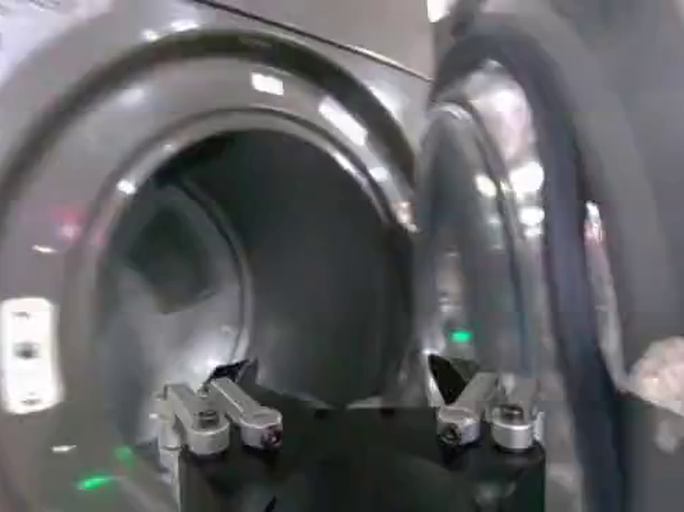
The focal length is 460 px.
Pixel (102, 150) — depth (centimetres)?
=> Pixel (102, 150) has a depth from the camera of 37.5 centimetres.
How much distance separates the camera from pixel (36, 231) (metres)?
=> Pixel (36, 231) lies at roughly 0.344 metres from the camera.
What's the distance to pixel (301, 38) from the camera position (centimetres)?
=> Seen from the camera, pixel (301, 38) lies at a depth of 53.7 centimetres.
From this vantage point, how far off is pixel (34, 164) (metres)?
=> Pixel (34, 164) appears at a camera distance of 0.338 metres.
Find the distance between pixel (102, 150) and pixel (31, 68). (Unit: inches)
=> The Euclidean distance from pixel (102, 150) to pixel (31, 68) measures 2.9 inches.
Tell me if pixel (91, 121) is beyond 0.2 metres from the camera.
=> yes
